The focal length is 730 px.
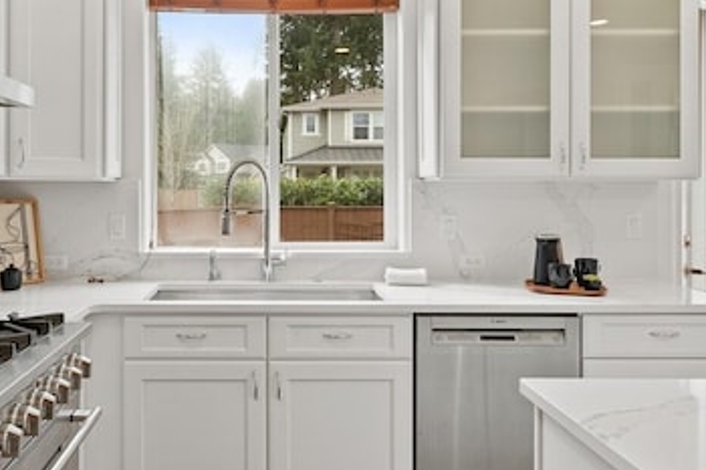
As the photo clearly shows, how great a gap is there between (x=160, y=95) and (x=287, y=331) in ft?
4.33

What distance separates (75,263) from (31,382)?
60.5 inches

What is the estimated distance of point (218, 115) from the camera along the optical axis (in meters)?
3.26

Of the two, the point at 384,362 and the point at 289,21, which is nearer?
the point at 384,362

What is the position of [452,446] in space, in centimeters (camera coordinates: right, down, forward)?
(34, 74, 269)

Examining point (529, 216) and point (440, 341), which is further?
point (529, 216)

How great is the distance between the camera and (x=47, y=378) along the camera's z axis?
1.74 metres

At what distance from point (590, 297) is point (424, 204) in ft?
2.54

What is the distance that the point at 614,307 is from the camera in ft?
8.95

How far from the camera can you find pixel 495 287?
10.2 feet

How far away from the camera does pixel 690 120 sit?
3023mm

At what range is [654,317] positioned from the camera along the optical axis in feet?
9.07

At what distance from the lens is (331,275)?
3.23 m

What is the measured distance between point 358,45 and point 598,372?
1673 mm

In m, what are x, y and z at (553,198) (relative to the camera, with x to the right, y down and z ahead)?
(0.86, -0.17, 3.34)

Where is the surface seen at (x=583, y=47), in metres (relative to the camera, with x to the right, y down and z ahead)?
(0.88, -0.73, 2.94)

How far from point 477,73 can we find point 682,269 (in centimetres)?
139

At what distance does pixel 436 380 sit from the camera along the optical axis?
8.74 ft

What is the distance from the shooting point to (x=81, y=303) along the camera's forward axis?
8.03 ft

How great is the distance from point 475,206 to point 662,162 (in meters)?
0.74

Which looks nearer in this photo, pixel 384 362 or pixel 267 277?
pixel 384 362
